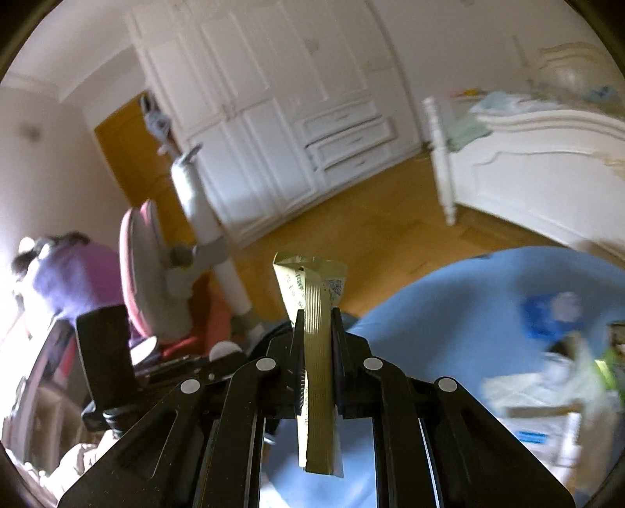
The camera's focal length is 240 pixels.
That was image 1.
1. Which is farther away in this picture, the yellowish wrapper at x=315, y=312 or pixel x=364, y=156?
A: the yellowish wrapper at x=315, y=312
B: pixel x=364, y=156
B
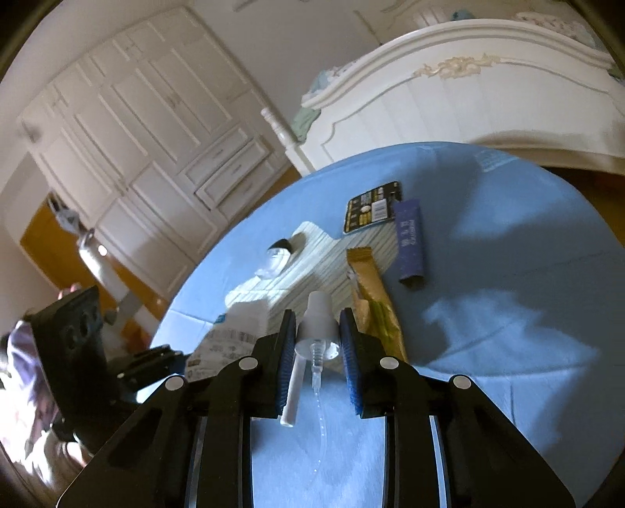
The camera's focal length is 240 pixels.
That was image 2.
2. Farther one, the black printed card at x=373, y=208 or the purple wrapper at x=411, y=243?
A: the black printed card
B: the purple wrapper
A
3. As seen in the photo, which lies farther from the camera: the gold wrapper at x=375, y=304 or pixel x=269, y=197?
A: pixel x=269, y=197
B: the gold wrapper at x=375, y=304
A
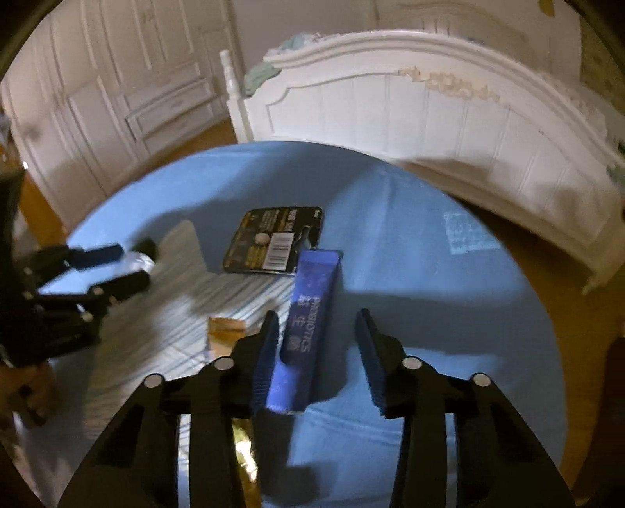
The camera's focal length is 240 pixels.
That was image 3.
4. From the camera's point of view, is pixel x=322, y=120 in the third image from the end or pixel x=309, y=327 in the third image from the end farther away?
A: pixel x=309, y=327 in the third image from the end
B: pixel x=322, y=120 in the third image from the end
B
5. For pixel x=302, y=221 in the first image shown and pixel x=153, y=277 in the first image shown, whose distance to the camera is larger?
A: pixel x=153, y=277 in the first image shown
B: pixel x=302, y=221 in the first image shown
B
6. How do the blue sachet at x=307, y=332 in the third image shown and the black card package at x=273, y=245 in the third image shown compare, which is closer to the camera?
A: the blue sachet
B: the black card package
A
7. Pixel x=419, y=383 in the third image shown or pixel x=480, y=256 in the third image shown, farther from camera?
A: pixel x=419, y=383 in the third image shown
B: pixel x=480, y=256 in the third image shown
B
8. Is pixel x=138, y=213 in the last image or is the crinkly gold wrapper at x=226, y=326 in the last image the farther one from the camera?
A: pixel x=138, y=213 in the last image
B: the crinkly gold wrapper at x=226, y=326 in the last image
A
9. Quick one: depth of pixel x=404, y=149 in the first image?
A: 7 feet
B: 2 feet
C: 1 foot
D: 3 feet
A
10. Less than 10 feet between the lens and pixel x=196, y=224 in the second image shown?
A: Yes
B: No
A
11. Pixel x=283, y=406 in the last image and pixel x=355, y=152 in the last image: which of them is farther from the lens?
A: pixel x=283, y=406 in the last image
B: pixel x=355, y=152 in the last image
B
